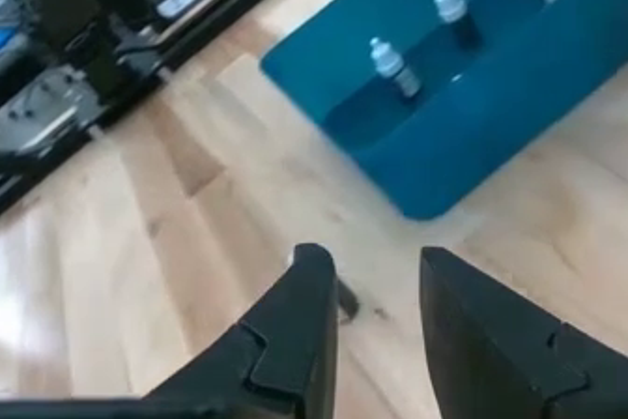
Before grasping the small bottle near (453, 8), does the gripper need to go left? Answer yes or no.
no

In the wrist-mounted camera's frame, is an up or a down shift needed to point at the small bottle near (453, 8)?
up

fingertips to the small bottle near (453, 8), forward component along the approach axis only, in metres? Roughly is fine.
0.33 meters

